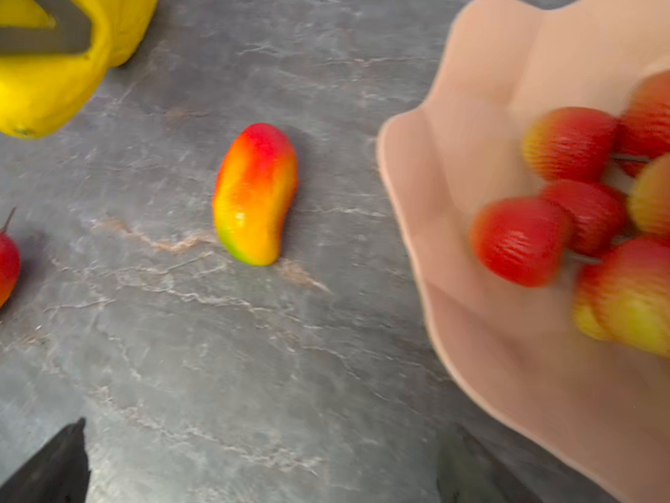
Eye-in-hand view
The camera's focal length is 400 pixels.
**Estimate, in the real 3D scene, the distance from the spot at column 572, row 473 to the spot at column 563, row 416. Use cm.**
5.0 centimetres

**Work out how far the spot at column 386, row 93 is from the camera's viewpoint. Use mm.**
293 millimetres

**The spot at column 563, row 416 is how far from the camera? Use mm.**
170 millimetres

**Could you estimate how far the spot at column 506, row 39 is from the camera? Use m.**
0.229 metres

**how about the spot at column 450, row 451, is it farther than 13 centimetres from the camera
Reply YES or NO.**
NO

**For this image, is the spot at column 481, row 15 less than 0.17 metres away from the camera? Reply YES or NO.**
NO

